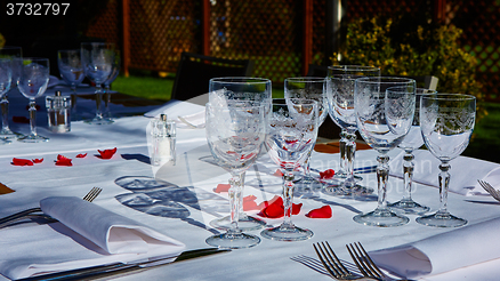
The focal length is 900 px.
The etched crystal glass at (446, 143) — depth? Use a full sentence.
By my estimate, the etched crystal glass at (446, 143) is 99.6cm from the camera.
If I'm looking through this camera, how far away is the wine glass at (234, 97)? Use a full sentence.
The estimated depth of the wine glass at (234, 97) from the camera is 105.8cm.
Is the fork at (382, 275) located more distant from the camera compared to the salt shaker at (163, 141)? (yes/no)
no
Measure how far the linen napkin at (468, 245) and the wine glass at (234, 97) are from each other. Use a full sentence.
The estimated distance from the wine glass at (234, 97) to the linen napkin at (468, 245) is 34.1cm.
Which object lies further away from the lens, the knife at (97, 273) or pixel (446, 128)? Use a full sentence.
Of the knife at (97, 273) and pixel (446, 128), the more distant from the viewpoint is pixel (446, 128).
